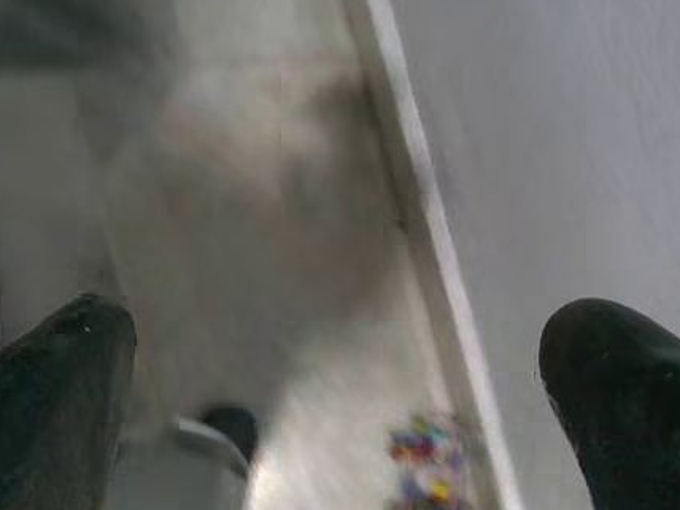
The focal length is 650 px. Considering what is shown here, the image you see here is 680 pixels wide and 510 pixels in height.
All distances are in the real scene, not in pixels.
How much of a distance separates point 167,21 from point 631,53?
47.5cm

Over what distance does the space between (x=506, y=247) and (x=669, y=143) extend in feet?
0.626

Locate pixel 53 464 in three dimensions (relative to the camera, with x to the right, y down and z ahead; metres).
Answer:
(-0.030, 0.022, 0.065)

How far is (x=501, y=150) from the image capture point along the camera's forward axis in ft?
1.469

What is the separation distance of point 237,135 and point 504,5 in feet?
1.070

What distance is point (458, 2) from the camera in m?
0.444

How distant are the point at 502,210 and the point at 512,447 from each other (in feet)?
0.761

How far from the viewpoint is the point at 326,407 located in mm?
640

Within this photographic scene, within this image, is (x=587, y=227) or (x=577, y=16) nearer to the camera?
(x=577, y=16)

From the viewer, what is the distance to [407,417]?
650mm

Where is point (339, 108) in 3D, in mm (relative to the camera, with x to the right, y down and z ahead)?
(-3, -147, 667)

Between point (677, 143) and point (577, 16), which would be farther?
point (577, 16)

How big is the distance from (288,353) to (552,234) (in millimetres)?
310

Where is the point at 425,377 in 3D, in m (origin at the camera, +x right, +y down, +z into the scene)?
(0.084, 0.124, 0.657)

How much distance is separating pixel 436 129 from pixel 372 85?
0.110 meters

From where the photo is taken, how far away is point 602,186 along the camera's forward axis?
0.353 metres

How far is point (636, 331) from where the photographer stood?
0.089m

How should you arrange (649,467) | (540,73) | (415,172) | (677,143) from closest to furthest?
(649,467) < (677,143) < (540,73) < (415,172)

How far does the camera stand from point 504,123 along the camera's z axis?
1.415ft

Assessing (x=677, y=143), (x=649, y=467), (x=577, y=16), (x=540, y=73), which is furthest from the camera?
(x=540, y=73)

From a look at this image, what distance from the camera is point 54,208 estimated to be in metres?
0.613

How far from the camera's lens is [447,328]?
629 mm

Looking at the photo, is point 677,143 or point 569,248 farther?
point 569,248
